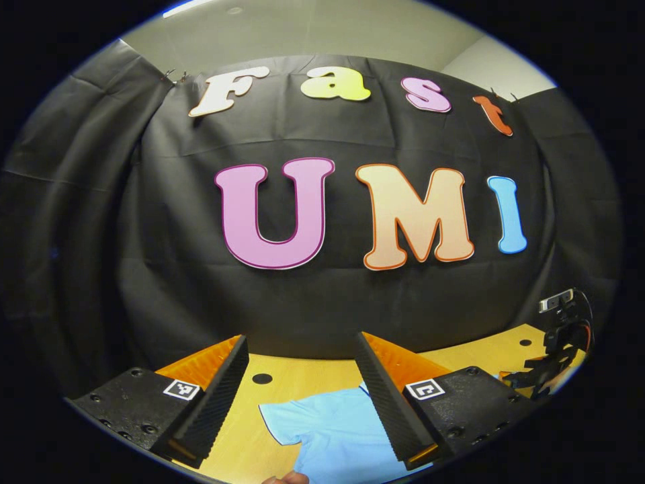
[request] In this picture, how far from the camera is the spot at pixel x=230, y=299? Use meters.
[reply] 0.513 m.
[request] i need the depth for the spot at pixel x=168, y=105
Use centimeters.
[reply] 58.9 cm.
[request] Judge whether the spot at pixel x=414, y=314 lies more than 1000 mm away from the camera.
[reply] No.
